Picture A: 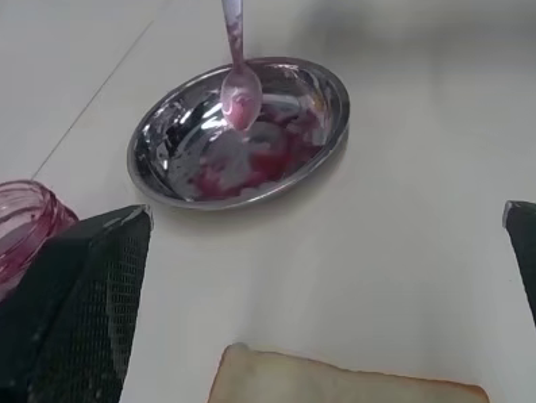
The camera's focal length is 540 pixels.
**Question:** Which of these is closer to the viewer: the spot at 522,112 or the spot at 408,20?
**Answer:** The spot at 522,112.

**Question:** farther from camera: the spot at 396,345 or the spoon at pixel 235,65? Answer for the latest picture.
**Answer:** That's the spoon at pixel 235,65.

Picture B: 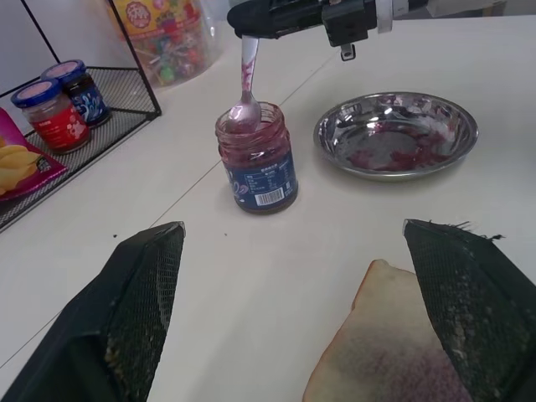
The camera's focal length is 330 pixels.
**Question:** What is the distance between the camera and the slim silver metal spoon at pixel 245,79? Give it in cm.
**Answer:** About 25.5 centimeters.

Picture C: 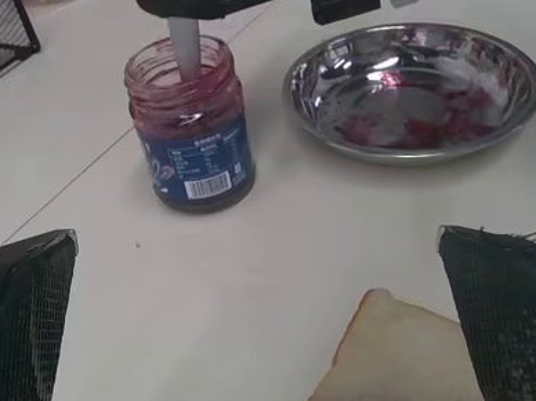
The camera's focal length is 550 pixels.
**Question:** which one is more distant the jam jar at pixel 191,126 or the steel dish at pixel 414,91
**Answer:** The steel dish is deeper.

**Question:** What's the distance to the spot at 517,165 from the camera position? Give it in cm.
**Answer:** It's roughly 30.0 centimeters from the lens.

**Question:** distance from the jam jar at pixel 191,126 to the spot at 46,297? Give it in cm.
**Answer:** Just about 18.4 centimeters.

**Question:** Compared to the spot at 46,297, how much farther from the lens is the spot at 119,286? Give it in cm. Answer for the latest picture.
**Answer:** Something like 18.6 centimeters.

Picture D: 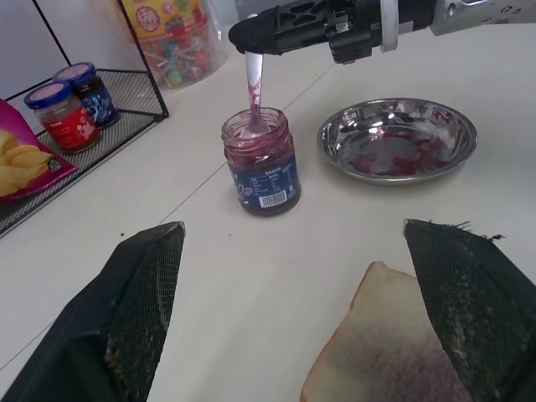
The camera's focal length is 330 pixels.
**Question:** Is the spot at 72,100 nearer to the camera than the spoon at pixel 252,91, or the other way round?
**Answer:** That would be the spoon at pixel 252,91.

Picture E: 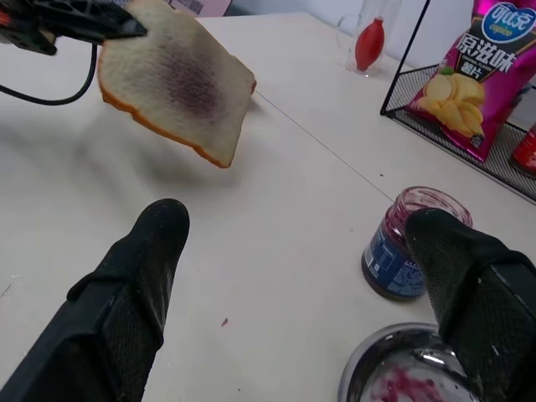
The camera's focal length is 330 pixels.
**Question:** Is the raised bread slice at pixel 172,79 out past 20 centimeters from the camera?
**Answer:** yes

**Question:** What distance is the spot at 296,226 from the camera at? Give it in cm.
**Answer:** Roughly 32.0 centimeters.

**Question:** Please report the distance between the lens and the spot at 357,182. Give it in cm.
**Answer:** About 38.7 centimeters.

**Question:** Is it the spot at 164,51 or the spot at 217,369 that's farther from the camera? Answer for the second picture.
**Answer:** I think the spot at 164,51.

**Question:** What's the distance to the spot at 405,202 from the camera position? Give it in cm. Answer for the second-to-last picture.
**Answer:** Around 28.2 centimeters.

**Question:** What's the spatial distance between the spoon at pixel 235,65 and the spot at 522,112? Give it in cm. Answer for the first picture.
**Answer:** Looks like 18.3 centimeters.

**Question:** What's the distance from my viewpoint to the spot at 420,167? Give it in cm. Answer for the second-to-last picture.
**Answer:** Looks like 30.3 centimeters.

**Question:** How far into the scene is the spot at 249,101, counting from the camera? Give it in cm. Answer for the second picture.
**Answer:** 25.4 centimeters from the camera.

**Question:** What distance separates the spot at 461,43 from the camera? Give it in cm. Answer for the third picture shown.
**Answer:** 35.0 centimeters from the camera.

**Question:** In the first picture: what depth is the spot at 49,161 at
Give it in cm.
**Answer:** 40.5 centimeters or so.

